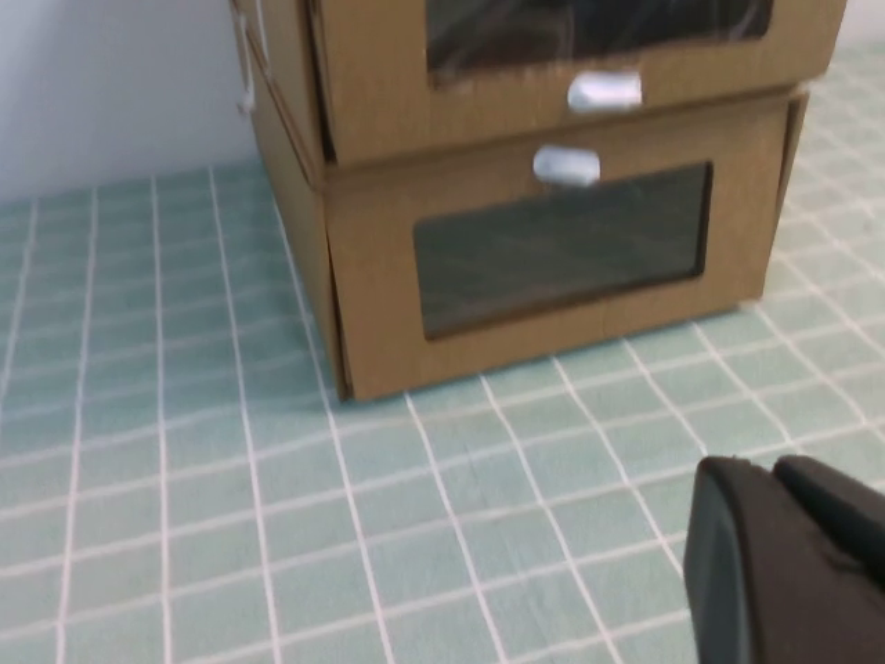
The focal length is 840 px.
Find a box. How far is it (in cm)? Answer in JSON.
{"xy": [389, 107], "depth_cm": 38.3}
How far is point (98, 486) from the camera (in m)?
0.453
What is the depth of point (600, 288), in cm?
50.2
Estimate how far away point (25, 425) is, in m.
0.492
